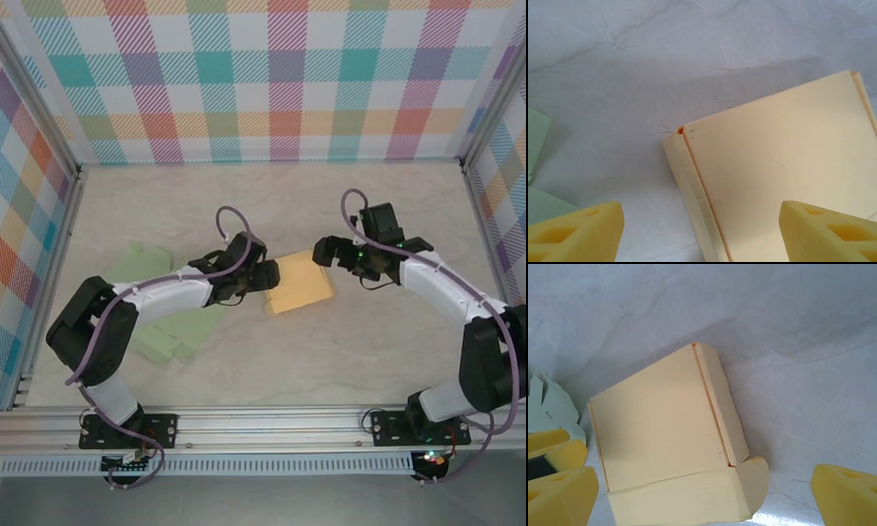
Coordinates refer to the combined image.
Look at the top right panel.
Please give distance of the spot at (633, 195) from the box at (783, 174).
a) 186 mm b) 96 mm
b
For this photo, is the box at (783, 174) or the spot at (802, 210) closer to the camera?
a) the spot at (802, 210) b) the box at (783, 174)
a
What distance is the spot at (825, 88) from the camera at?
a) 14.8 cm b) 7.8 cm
a
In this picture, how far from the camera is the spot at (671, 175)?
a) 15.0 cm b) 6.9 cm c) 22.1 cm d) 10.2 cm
a
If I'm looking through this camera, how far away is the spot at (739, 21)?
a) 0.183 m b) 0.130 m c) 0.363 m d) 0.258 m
a
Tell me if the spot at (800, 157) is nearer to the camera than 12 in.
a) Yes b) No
a
